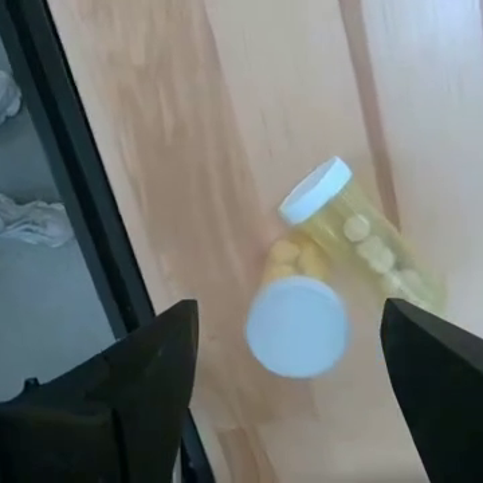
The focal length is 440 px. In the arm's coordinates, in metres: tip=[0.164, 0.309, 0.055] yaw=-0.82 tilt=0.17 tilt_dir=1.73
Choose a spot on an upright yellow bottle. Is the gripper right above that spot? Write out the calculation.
Upright yellow bottle: at (297, 326)
Going straight down, the gripper lands at: (292, 316)
Offset right in the picture ~ 0.002 m
Offset up in the picture ~ -0.003 m
Picture right, in the arm's axes = (cos(yaw), sin(yaw)) = (cos(-0.82), sin(-0.82)) = (0.682, -0.731)
Picture up, in the arm's axes = (-sin(yaw), cos(yaw)) = (0.731, 0.682)
Move = offset right * picture right + offset up * picture up = 0.002 * (0.682, -0.731) + (-0.003) * (0.731, 0.682) = (-0.001, -0.004) m
Goal = tip + move = (0.164, 0.309) + (-0.001, -0.004) = (0.163, 0.305) m
Distance to move = sqrt((-0.001)**2 + (-0.004)**2) = 0.004 m
Lined up (within 0.02 m)? 0.004 < 0.02, so yes
